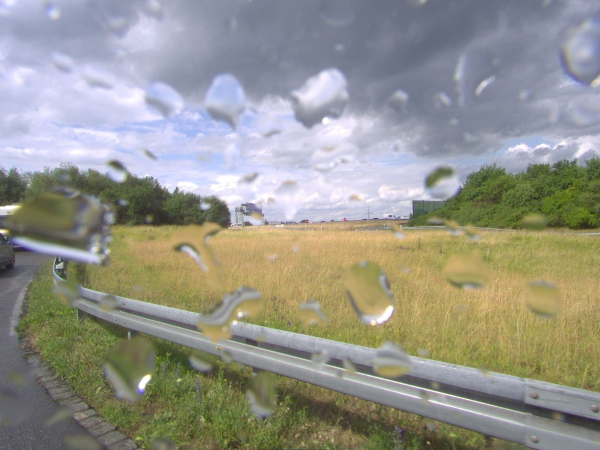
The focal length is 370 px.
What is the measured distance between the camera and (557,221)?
157ft

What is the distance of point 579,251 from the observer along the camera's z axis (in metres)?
22.5

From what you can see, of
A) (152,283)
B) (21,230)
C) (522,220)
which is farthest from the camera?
(522,220)

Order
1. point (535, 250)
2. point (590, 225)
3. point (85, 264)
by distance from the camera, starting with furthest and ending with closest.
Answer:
point (590, 225)
point (535, 250)
point (85, 264)

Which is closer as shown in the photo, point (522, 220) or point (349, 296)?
point (349, 296)

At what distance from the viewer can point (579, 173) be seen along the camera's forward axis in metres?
51.5

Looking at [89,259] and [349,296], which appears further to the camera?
[89,259]

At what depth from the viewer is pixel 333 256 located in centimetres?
1905

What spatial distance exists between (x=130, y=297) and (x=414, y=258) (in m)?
15.2

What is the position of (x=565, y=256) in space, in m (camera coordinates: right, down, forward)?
(14.94, 1.73, 20.99)

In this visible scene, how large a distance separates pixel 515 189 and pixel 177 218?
59.9m

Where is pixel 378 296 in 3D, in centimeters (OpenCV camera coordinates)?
(203, 180, 958)

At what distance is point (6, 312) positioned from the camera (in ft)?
22.3

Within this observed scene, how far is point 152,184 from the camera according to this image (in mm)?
73916

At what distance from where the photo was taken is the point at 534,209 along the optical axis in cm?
5213

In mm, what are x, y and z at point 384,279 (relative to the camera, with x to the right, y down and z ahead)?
(3067, 1912, 13408)

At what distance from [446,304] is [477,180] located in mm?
66878

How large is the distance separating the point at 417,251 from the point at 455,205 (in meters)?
61.1

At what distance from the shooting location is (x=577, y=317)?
7.53 meters

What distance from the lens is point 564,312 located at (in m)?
7.24

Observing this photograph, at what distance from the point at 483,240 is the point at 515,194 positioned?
3443cm

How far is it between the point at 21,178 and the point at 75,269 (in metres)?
71.2

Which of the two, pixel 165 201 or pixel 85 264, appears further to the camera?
pixel 165 201
